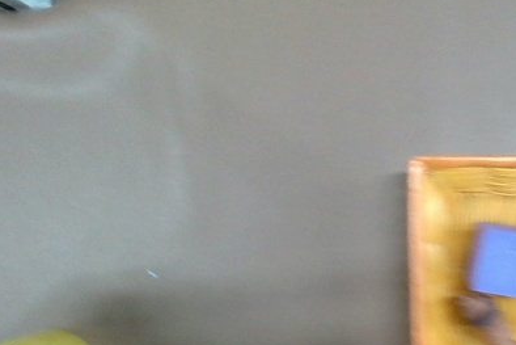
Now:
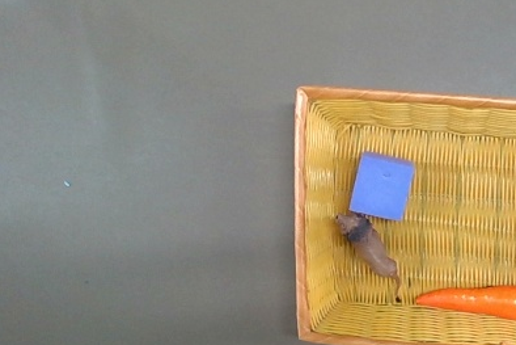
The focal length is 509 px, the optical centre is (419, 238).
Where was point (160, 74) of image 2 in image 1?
[252, 151]
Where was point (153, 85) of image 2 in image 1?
[245, 164]
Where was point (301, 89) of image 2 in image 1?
[418, 160]
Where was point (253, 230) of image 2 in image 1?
[355, 314]
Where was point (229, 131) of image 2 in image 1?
[327, 208]
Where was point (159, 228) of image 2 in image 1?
[251, 318]
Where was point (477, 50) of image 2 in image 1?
out of view
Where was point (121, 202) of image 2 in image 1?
[210, 291]
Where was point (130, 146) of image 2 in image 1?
[220, 229]
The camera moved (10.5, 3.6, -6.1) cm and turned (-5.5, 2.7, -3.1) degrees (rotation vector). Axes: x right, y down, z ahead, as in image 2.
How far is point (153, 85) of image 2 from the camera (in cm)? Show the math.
Same point in image 1: (245, 164)
Lens distortion: small
Corrected for the turn = (245, 164) rotated by (5.5, -2.7, 3.1) degrees = (220, 101)
Parallax in x = 220 - 153 = 67 px
Pixels from centre = 220 - 419 = -199 px
Depth = (focal length * move right - pixels from centre * move ahead) / parallax = (509 * 10.5 - (-199) * (-6.1)) / 67 = (5344.5 - 1213.9) / 67 = 4130.6 / 67 = 61.7 cm
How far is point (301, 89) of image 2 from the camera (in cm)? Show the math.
Same point in image 1: (418, 160)
Lens distortion: small
Corrected for the turn = (418, 160) rotated by (5.5, -2.7, 3.1) degrees = (399, 108)
Parallax in x = 399 - 301 = 98 px
Pixels from centre = 399 - 419 = -20 px
Depth = (focal length * move right - pixels from centre * move ahead) / parallax = (509 * 10.5 - (-20) * (-6.1)) / 98 = (5344.5 - 122) / 98 = 5222.5 / 98 = 53.3 cm
